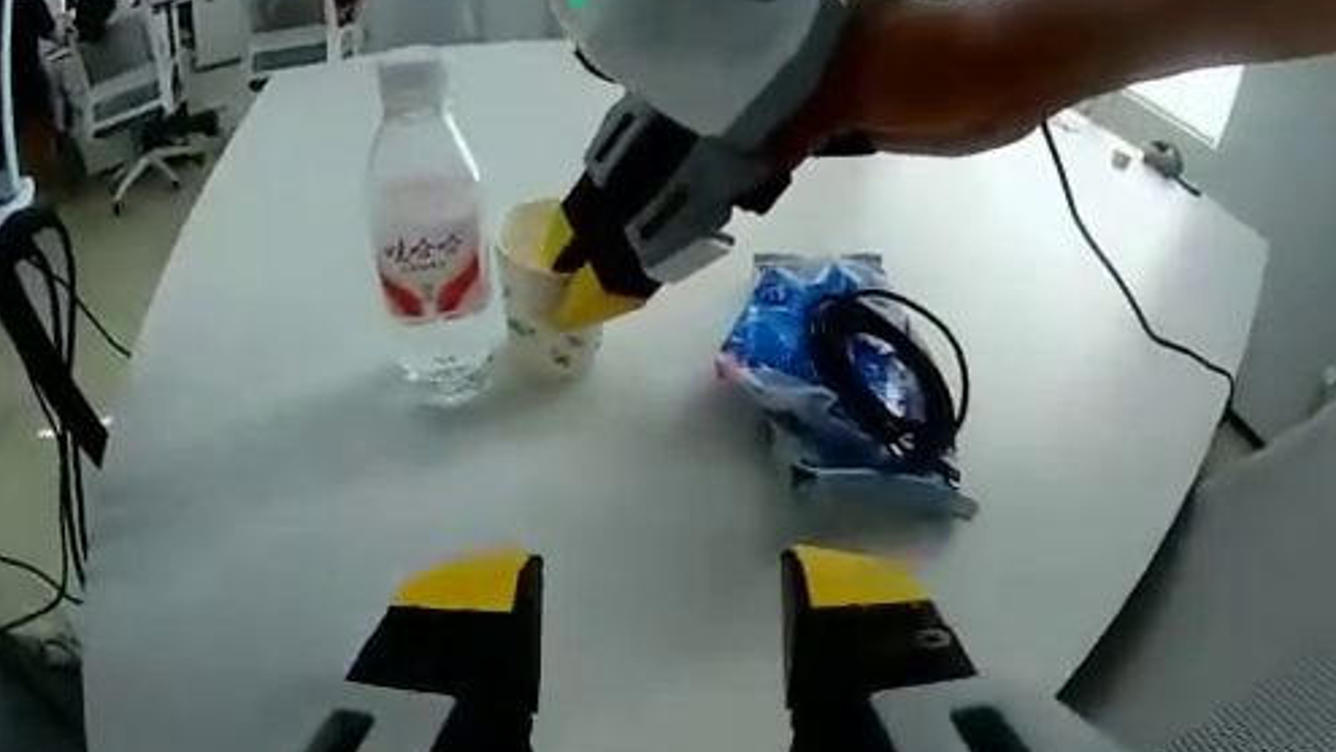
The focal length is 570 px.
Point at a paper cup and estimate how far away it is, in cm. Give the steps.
Position in the image: (542, 353)
Edges: (543, 200), (553, 379)
Apparent size = √((553 - 543)² + (379 - 200)²) = 179 px
True size ≈ 9.5 cm
Distance from the camera = focal length · true size / apparent size = 570 · 9.5 / 179 = 30.3 cm
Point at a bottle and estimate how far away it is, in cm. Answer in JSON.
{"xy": [425, 201], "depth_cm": 21.0}
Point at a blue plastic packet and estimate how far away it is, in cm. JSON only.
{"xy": [828, 458], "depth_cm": 25.1}
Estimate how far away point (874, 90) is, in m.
0.167
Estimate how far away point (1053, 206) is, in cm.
66.0
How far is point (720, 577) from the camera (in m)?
0.223
